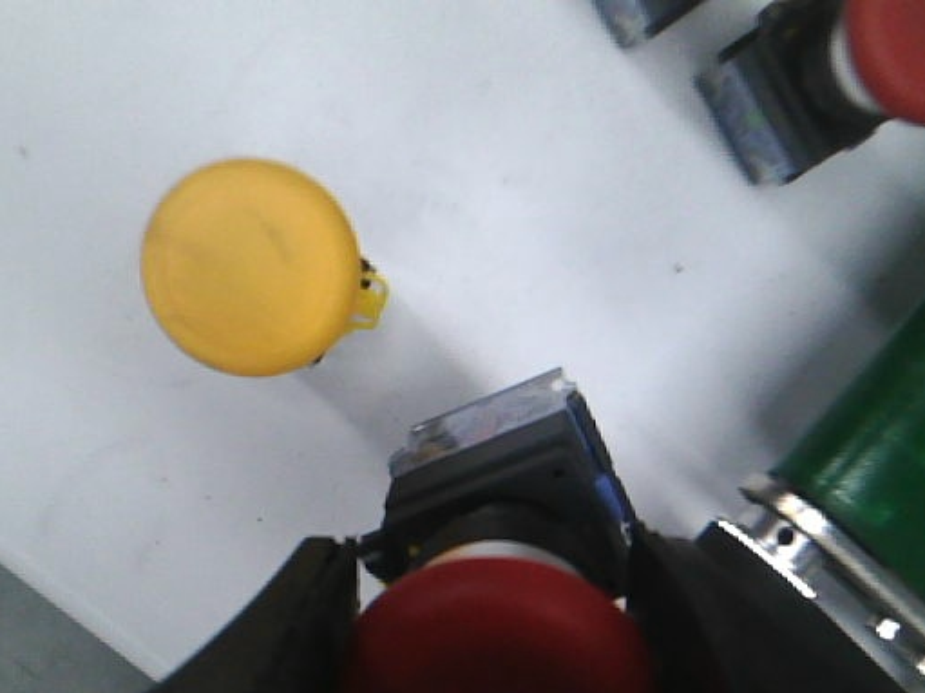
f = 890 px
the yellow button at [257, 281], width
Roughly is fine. 4 cm
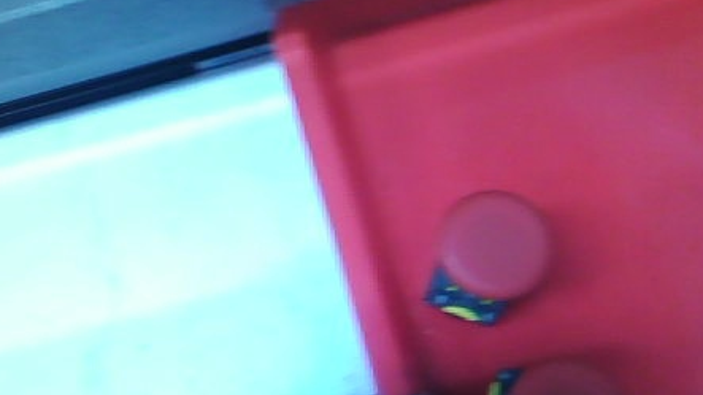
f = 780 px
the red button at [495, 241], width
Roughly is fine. 3 cm
